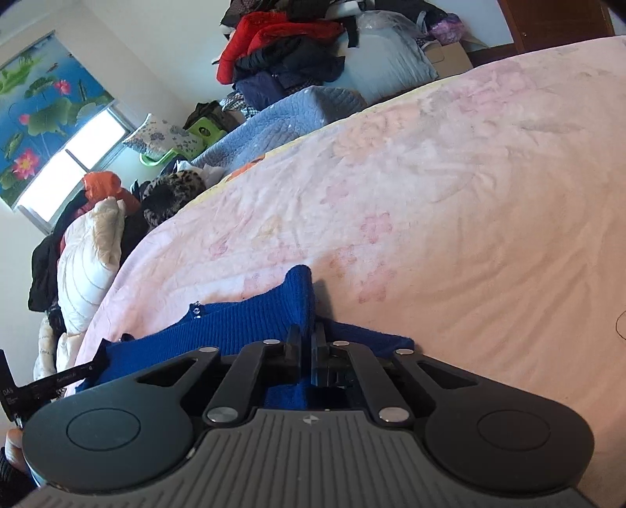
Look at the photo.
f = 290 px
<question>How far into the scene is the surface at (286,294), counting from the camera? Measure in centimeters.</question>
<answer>The surface at (286,294) is at a depth of 16.5 centimeters.</answer>
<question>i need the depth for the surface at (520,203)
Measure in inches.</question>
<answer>The surface at (520,203) sits 4.8 inches from the camera.</answer>
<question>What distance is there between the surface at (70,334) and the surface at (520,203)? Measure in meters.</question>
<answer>The surface at (70,334) and the surface at (520,203) sit about 0.854 meters from each other.</answer>
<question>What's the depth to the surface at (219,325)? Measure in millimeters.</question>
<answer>The depth of the surface at (219,325) is 182 millimeters.</answer>
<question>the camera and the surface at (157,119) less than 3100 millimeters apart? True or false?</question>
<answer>True.</answer>
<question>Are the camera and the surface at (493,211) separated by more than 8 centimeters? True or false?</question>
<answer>True.</answer>
